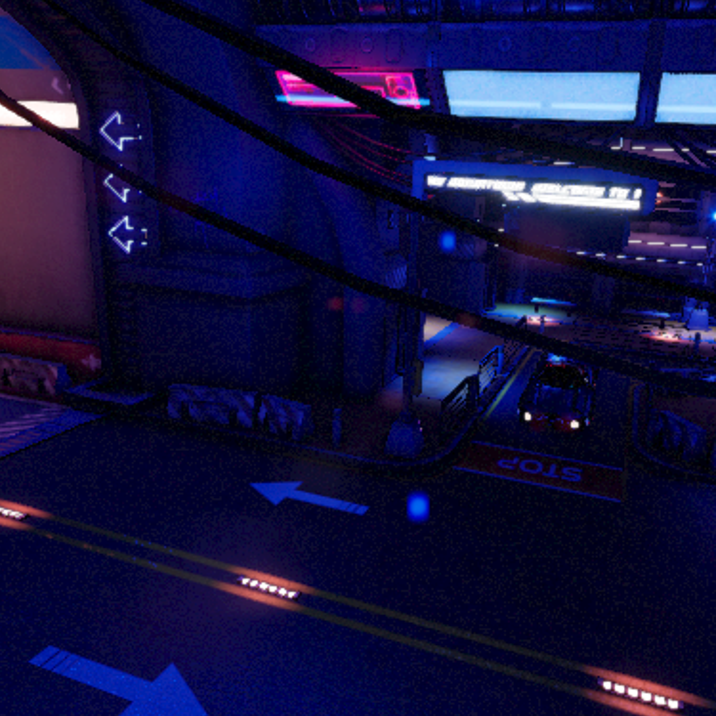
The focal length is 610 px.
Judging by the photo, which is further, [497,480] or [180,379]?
[180,379]

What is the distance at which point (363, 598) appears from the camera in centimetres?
1069

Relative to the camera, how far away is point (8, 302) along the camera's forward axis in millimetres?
22003

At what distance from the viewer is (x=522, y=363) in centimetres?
2425

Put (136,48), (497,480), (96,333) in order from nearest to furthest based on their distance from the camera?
(497,480) < (136,48) < (96,333)

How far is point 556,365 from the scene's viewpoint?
60.7 ft

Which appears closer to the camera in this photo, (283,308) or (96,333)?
(283,308)

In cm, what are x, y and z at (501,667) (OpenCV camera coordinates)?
(221, 470, 911)

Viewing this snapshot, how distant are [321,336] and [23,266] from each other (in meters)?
10.0

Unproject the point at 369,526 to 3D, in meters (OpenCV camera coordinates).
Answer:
(0.31, 3.52, 12.88)

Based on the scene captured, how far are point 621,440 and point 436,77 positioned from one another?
11.2m

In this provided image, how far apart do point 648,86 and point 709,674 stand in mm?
11625

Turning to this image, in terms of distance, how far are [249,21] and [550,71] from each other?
7894 mm

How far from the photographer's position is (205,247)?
17.8 m

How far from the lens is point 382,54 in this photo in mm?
14886

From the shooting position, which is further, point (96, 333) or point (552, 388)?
point (96, 333)

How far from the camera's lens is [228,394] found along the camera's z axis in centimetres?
1734

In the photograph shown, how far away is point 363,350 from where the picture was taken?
1908 cm

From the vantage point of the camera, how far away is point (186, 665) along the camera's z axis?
30.8 ft

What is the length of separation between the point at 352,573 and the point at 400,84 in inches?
457

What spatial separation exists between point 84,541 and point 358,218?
10.8m

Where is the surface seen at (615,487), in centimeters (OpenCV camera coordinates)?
(639, 320, 1439)

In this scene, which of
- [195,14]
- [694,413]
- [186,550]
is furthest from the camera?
[694,413]
